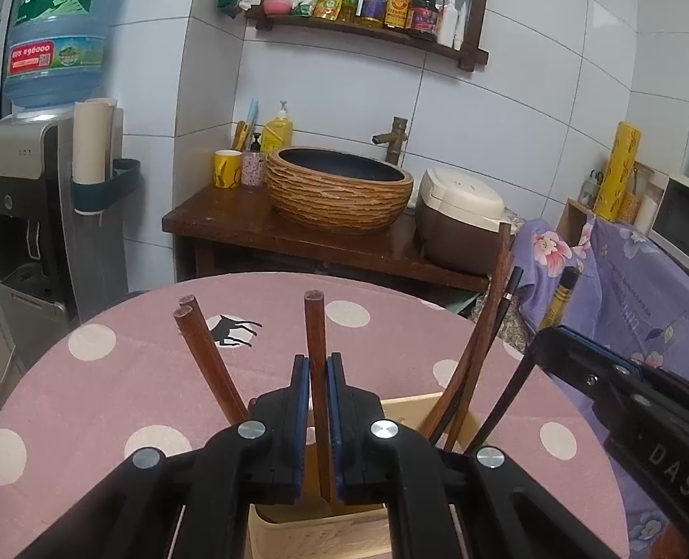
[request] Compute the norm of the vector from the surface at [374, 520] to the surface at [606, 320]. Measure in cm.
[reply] 102.4 cm.
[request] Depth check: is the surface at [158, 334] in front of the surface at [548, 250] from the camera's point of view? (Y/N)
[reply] Y.
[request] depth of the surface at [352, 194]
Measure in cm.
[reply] 71.7 cm.
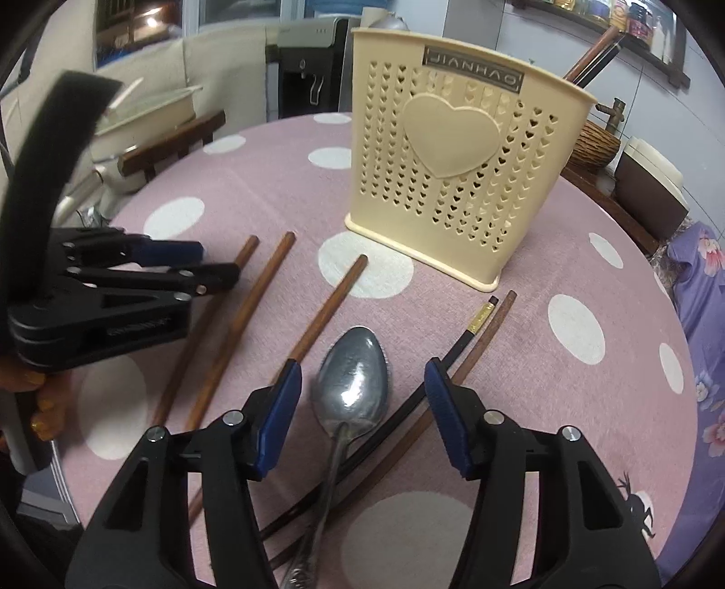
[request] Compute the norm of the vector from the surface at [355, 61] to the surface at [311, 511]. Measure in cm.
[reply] 23.9 cm.
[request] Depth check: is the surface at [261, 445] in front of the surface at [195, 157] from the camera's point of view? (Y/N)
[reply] Y.
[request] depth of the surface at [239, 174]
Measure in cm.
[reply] 27.7 cm.
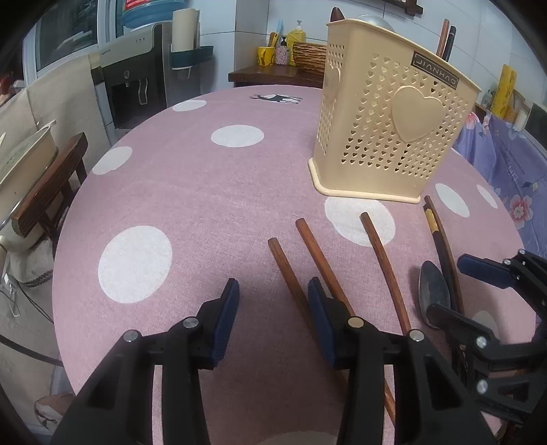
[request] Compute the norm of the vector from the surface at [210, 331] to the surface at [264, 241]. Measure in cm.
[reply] 8.8 cm.
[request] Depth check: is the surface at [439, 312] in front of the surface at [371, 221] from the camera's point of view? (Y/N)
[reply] Y.
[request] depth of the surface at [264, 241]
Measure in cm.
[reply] 15.4 cm.
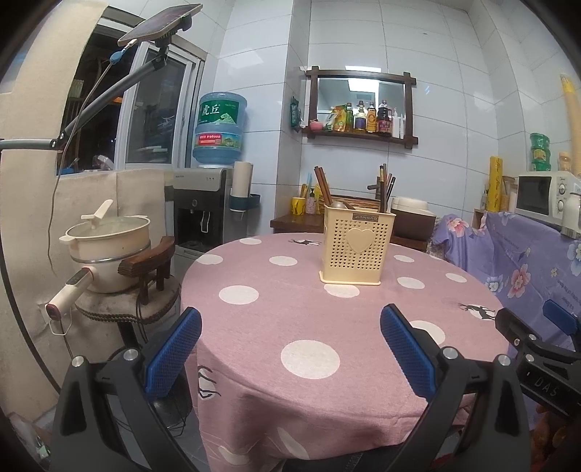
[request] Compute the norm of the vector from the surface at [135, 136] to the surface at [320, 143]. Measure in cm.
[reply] 114.7 cm.
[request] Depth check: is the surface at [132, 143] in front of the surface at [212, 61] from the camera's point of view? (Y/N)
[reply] Y.
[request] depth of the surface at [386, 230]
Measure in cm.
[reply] 41.5 cm.
